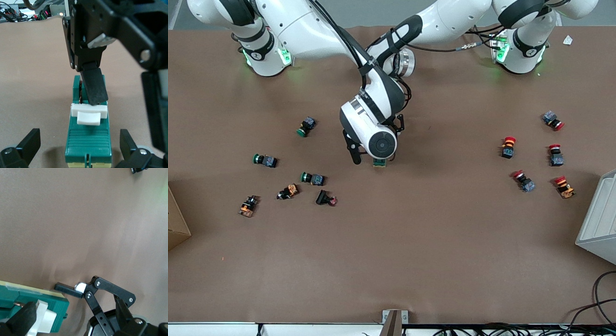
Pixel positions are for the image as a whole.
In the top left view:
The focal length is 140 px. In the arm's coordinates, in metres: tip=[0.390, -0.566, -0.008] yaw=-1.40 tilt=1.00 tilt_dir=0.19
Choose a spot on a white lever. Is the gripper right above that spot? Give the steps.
White lever: pixel (88, 113)
Spot straight below the gripper: (80, 136)
Offset right in the image: about 0.013 m
Offset up in the image: about 0.002 m
Image right, in the arm's axes = (cos(yaw), sin(yaw)) = (cos(-1.40), sin(-1.40)) = (0.170, -0.985)
Image up, in the arm's axes = (-sin(yaw), cos(yaw)) = (0.985, 0.170)
Move = offset right * image right + offset up * image up = 0.013 * (0.170, -0.985) + 0.002 * (0.985, 0.170) = (0.004, -0.012) m
Goal = tip + move = (0.390, -0.566) + (0.004, -0.012) = (0.394, -0.578) m
Length of the move = sqrt(0.004^2 + (-0.012)^2) = 0.013 m
Lined up (within 0.02 m)? 0.013 < 0.02, so yes
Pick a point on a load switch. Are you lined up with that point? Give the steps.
Load switch: pixel (88, 135)
Spot straight below the gripper: (80, 136)
Offset right in the image: about 0.011 m
Offset up in the image: about -0.015 m
Image right, in the arm's axes = (cos(yaw), sin(yaw)) = (cos(-1.40), sin(-1.40)) = (0.170, -0.985)
Image up, in the arm's axes = (-sin(yaw), cos(yaw)) = (0.985, 0.170)
Move = offset right * image right + offset up * image up = 0.011 * (0.170, -0.985) + (-0.015) * (0.985, 0.170) = (-0.013, -0.013) m
Goal = tip + move = (0.390, -0.566) + (-0.013, -0.013) = (0.377, -0.579) m
Length of the move = sqrt((-0.013)^2 + (-0.013)^2) = 0.018 m
Lined up (within 0.02 m)? 0.018 < 0.02, so yes
